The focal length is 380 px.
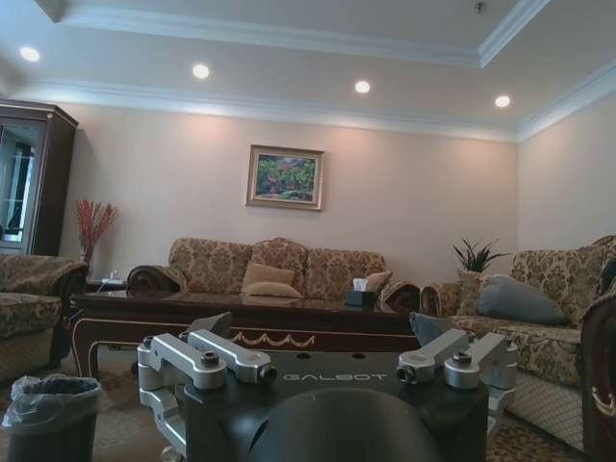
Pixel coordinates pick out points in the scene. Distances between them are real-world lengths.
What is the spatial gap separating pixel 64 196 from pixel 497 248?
14.906ft

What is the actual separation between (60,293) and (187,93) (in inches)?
100.02

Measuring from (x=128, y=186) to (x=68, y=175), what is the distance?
1.945ft

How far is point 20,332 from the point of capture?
1855 millimetres

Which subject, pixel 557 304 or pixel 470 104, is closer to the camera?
pixel 557 304

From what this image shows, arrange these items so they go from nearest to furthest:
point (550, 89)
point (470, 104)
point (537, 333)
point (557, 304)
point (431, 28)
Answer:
point (537, 333) < point (557, 304) < point (431, 28) < point (550, 89) < point (470, 104)

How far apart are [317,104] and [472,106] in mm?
1629

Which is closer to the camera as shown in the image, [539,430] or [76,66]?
[539,430]

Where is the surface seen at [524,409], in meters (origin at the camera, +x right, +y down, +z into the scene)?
(1.052, 0.839, 1.772)

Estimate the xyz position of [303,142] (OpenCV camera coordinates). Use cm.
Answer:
(0.7, -97.7, 406.8)

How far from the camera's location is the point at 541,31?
2.725 metres

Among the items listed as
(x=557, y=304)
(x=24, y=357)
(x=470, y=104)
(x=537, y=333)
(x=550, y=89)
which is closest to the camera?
(x=537, y=333)

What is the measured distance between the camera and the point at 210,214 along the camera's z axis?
3.886m

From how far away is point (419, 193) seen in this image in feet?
13.423

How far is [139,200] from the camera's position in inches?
151.33

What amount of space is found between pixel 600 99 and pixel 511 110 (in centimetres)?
82.6

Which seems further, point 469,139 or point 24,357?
point 469,139

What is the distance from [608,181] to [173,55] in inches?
150.91

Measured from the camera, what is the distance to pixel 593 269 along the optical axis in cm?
217.6

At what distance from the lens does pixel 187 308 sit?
5.442 feet

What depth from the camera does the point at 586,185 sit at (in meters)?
3.262

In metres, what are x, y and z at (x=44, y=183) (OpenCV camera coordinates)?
(-2.361, -0.459, 3.415)

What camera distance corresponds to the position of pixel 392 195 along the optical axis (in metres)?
4.065
